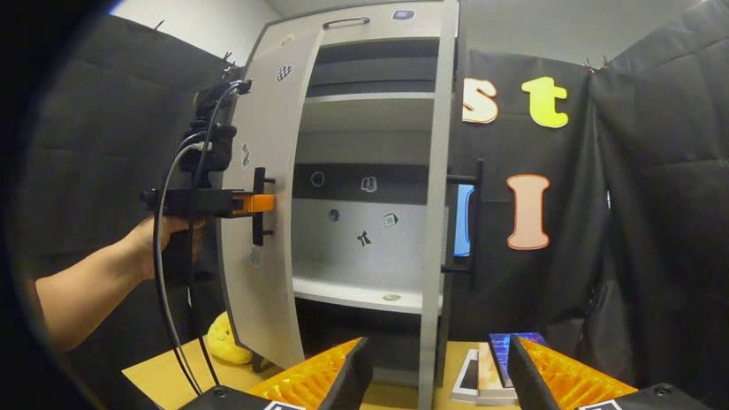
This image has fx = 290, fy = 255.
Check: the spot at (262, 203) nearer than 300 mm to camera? No
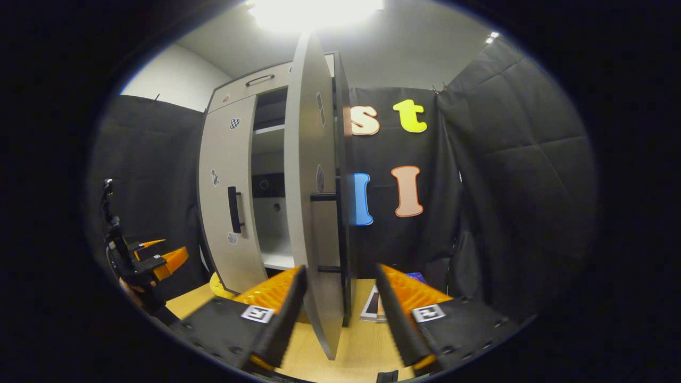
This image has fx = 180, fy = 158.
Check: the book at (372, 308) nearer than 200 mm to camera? No
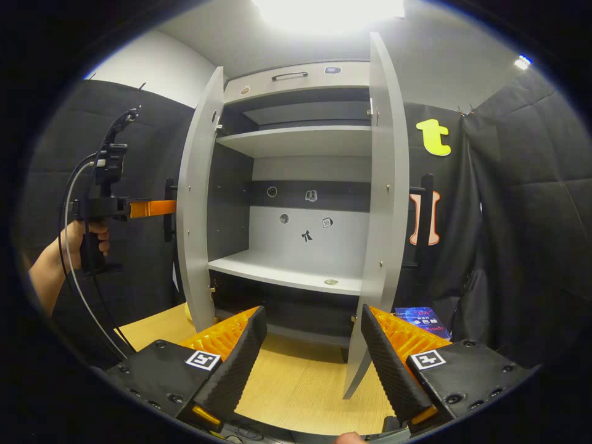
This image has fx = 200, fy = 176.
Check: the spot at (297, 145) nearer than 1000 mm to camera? Yes
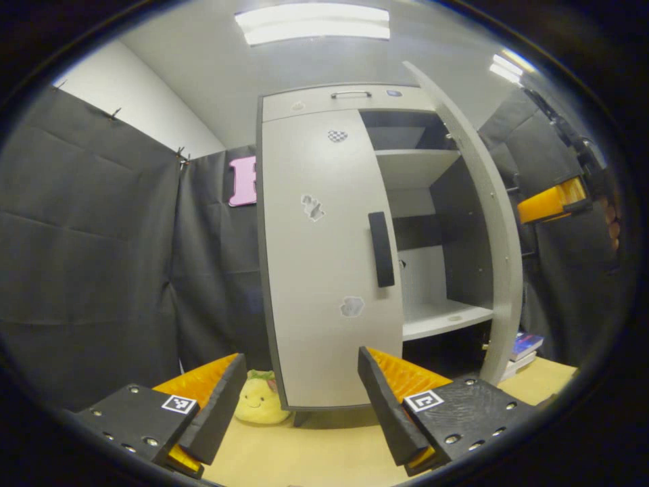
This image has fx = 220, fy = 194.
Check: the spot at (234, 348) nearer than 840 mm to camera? No
